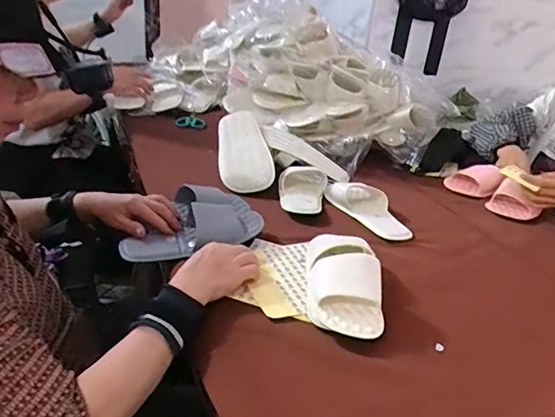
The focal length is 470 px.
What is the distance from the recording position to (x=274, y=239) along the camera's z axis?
2.725 feet

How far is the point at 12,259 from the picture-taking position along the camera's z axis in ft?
1.972

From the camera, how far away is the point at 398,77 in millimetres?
1180

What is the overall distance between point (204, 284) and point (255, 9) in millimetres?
1305

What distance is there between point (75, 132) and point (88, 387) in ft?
3.430

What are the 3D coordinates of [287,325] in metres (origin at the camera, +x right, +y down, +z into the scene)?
(0.013, 0.156, 0.617)

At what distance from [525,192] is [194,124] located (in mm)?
827

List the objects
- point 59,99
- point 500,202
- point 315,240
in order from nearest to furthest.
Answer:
point 315,240 → point 500,202 → point 59,99

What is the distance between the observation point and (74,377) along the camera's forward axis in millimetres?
497

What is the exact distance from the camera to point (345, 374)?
541mm

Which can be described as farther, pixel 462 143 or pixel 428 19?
pixel 428 19

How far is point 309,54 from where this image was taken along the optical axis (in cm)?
129.1

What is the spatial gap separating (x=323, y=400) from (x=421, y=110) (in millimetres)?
885

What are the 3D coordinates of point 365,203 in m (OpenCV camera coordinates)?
(0.177, -0.010, 0.934)

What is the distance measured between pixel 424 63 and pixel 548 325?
209.7 cm

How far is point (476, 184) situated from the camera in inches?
42.15

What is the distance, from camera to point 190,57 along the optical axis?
5.048 ft

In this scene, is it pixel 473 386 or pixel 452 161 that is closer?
pixel 473 386

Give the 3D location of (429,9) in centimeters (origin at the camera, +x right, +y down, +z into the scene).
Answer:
(75.6, -98.9, 230.5)

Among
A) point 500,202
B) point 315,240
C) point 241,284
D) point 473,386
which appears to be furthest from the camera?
point 500,202

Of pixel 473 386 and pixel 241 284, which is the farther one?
pixel 241 284

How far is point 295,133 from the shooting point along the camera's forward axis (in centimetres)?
112.1

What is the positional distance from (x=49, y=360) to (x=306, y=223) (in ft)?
1.642
